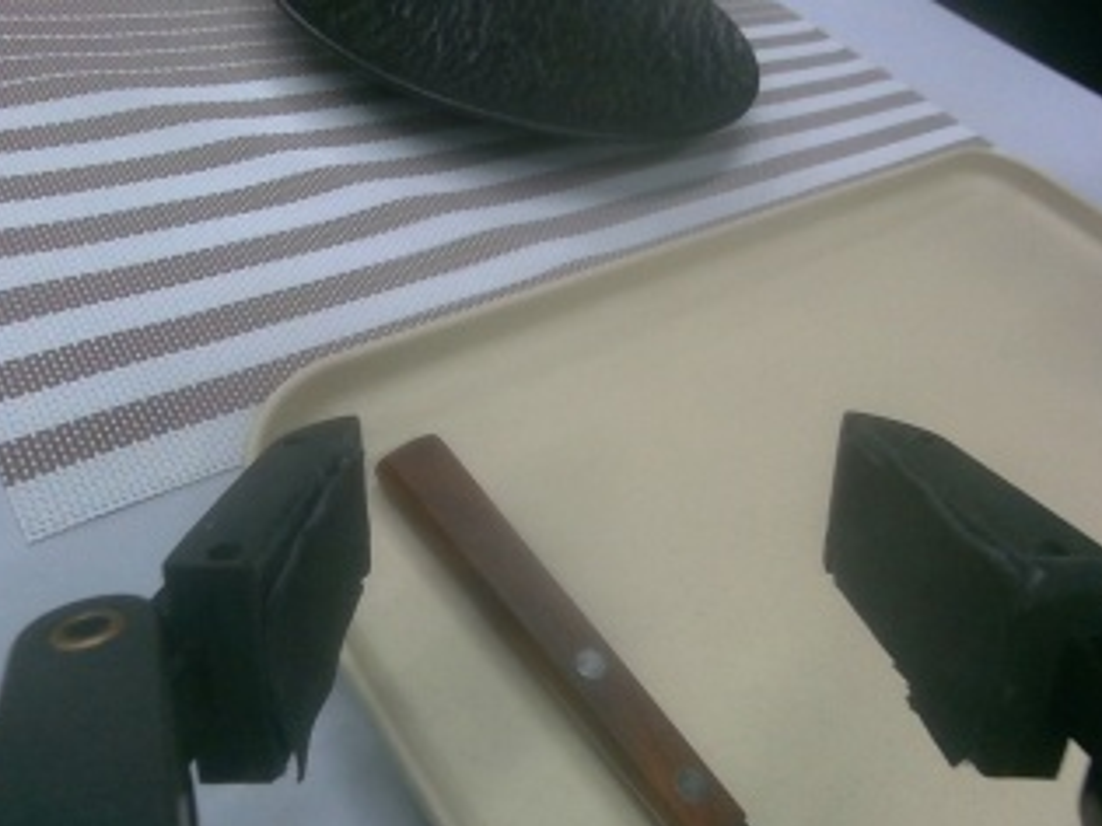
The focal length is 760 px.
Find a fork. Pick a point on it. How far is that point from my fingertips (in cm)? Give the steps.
Where the fingertips would meet: pixel (589, 470), depth ~ 11.4 cm
Fork: pixel (554, 638), depth ~ 14.7 cm
Forward = object depth - fingertip depth = 14.7 - 11.4 = 3.3 cm
Right of the fingertips ~ -0.4 cm
Down from the fingertips ~ 3.5 cm
Total distance = sqrt(forward**2 + right**2 + down**2) = sqrt(3.3**2 + (-0.4)**2 + 3.5**2) = 4.8 cm
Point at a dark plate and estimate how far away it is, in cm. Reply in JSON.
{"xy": [537, 57], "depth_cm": 31.2}
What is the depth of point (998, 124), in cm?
41.3
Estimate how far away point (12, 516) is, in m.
0.148
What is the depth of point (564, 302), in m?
0.217
